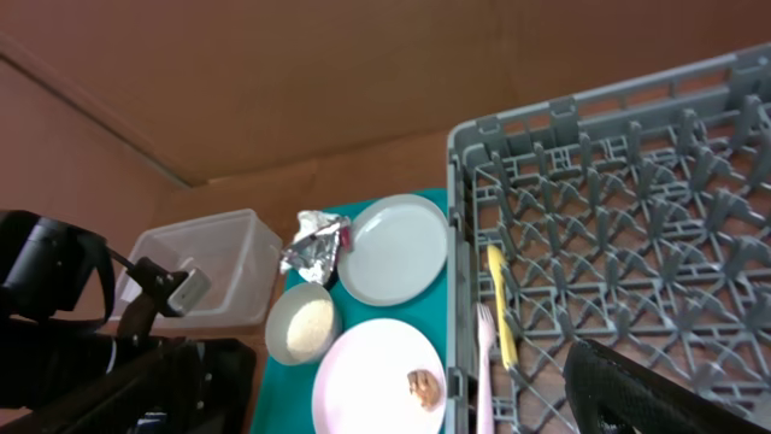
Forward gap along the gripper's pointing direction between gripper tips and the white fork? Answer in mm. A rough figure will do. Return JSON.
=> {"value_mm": 293}
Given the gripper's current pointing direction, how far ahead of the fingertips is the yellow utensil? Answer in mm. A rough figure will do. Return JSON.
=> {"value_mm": 349}
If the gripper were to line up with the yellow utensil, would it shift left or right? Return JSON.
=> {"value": "right"}
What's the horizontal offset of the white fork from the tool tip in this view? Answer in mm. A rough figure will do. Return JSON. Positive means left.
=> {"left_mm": -120}
